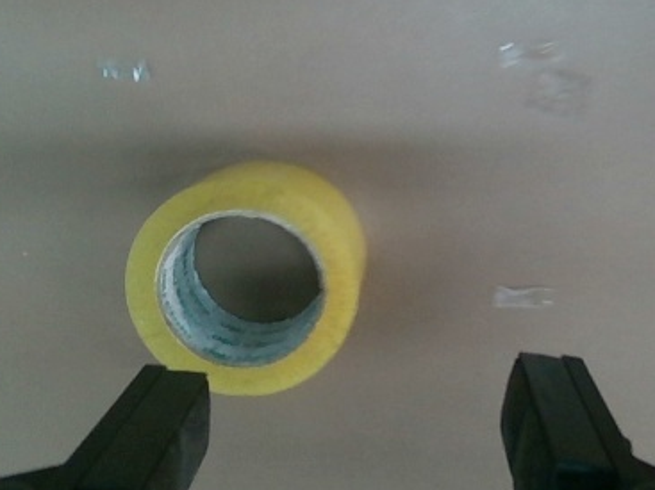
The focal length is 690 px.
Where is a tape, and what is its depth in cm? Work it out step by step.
Location: (248, 357)
Opposite edges: (223, 393), (263, 163)
Apparent span = √((263 - 223)² + (393 - 163)²) = 233 px
Actual span ≈ 11.3 cm
Distance = focal length · actual span / apparent span = 690 · 11.3 / 233 = 33.5 cm
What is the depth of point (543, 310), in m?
0.37
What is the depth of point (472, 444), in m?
0.39
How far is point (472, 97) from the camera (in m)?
0.35
